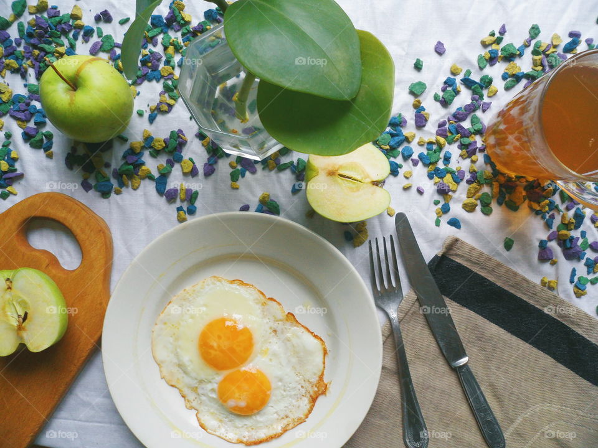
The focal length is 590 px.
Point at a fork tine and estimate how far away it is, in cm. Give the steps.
Pixel: (395, 263)
Endpoints: (391, 235), (398, 289)
Size in the image = sqrt((398 - 391)**2 + (289 - 235)**2) = 54 px
Physical size ~ 4.8 cm
Distance = focal length * physical size / size in the image = 590 * 4.8 / 54 = 52.4 cm
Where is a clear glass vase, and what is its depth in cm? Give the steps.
Pixel: (218, 97)
Endpoints: (194, 40), (255, 159)
Size in the image = sqrt((255 - 194)**2 + (159 - 40)**2) = 134 px
Physical size ~ 11.1 cm
Distance = focal length * physical size / size in the image = 590 * 11.1 / 134 = 48.9 cm
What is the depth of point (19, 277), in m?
0.490
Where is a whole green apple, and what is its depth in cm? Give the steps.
Pixel: (86, 98)
Endpoints: (44, 72), (126, 124)
Size in the image = sqrt((126 - 44)**2 + (124 - 72)**2) = 97 px
Physical size ~ 8.0 cm
Distance = focal length * physical size / size in the image = 590 * 8.0 / 97 = 48.7 cm
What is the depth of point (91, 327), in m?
0.517
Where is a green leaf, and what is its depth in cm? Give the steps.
Pixel: (332, 115)
Endpoints: (270, 134), (393, 84)
Size in the image = sqrt((393 - 270)**2 + (134 - 84)**2) = 133 px
Physical size ~ 9.4 cm
Distance = focal length * physical size / size in the image = 590 * 9.4 / 133 = 41.7 cm
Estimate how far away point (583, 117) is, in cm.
47.9
